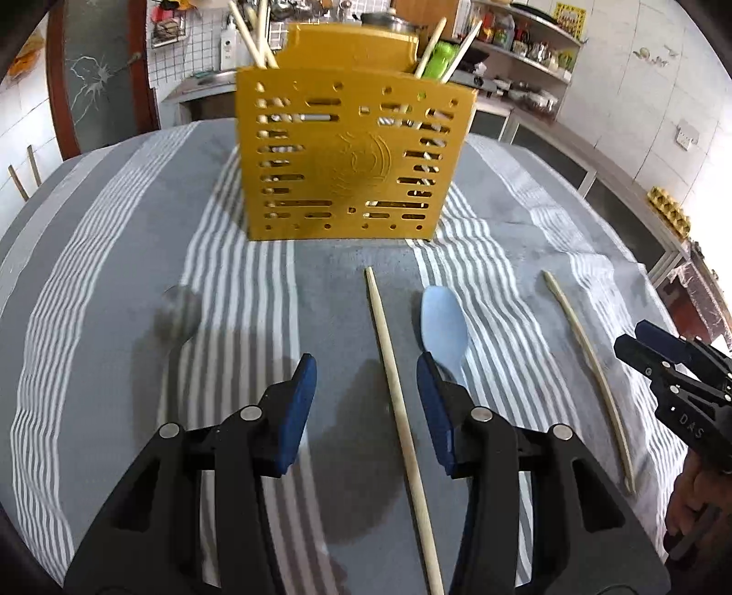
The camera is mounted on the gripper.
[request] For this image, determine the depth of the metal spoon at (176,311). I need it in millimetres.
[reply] 152 mm
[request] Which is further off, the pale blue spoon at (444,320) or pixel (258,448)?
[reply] The pale blue spoon at (444,320)
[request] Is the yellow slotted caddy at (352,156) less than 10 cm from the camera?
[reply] No
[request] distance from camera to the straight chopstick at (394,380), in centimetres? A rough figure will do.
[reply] 15 cm
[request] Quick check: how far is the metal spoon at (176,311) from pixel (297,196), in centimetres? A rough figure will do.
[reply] 11 cm
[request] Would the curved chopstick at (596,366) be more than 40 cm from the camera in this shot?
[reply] No
